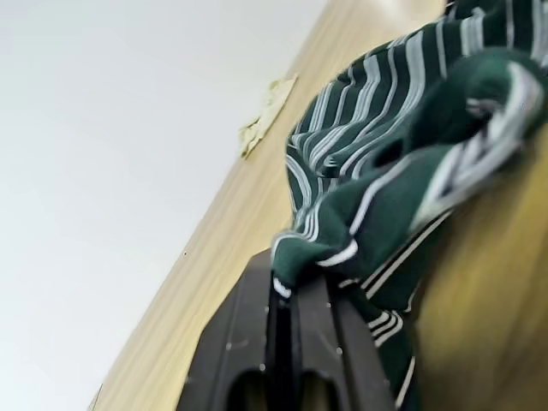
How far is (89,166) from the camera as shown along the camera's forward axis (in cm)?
55.6

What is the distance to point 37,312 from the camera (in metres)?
0.54

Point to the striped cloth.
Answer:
(385, 171)

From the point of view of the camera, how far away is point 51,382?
1.890ft

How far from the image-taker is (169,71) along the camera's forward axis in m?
0.59

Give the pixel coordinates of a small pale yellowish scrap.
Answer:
(266,112)

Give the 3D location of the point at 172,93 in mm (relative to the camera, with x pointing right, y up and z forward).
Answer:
(-247, 300, 602)

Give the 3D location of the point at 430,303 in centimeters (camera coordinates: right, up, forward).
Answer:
(5.9, -3.1, 10.1)

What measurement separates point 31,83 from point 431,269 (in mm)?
731

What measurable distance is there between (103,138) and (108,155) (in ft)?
0.12

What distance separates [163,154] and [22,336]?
0.48 meters

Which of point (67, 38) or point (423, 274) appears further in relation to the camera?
point (67, 38)

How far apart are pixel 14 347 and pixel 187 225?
1.399ft

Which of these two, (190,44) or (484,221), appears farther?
(190,44)

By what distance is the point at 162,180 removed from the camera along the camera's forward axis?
619 mm

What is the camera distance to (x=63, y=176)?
0.54m

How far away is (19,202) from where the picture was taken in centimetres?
50.9

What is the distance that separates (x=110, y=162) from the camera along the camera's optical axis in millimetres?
573

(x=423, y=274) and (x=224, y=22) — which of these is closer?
(x=423, y=274)
